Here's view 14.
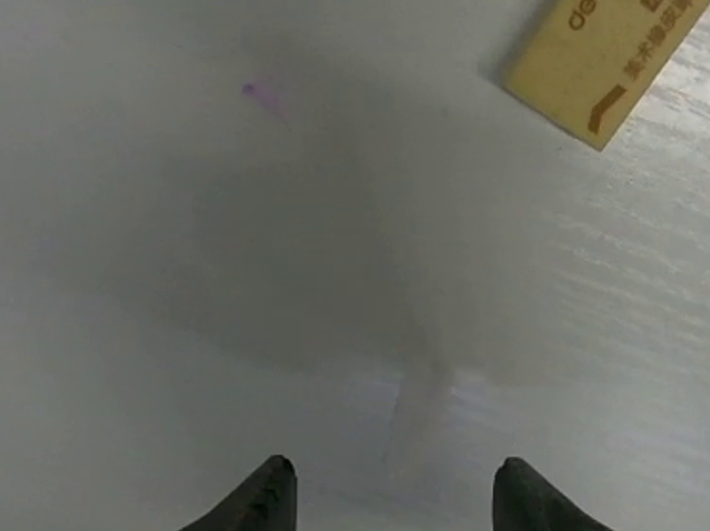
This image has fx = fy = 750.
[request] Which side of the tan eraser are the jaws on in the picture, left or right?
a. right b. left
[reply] b.
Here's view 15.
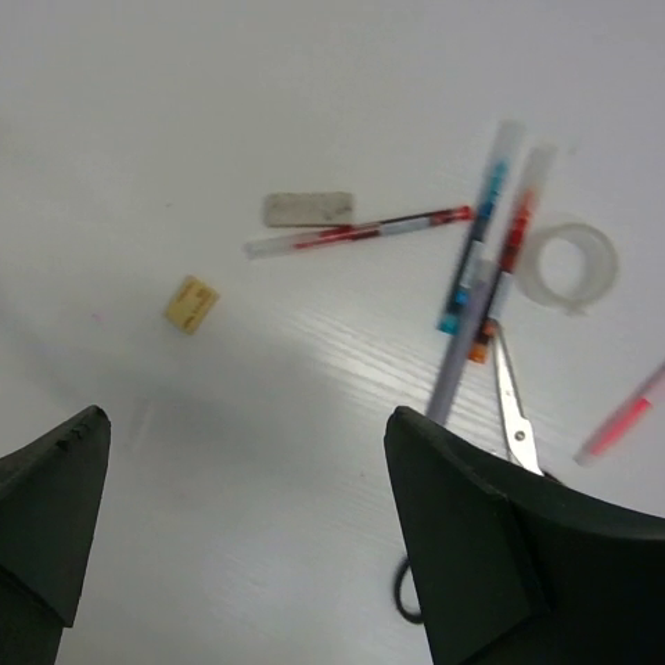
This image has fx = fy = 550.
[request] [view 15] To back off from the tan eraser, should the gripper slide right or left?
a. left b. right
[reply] b.
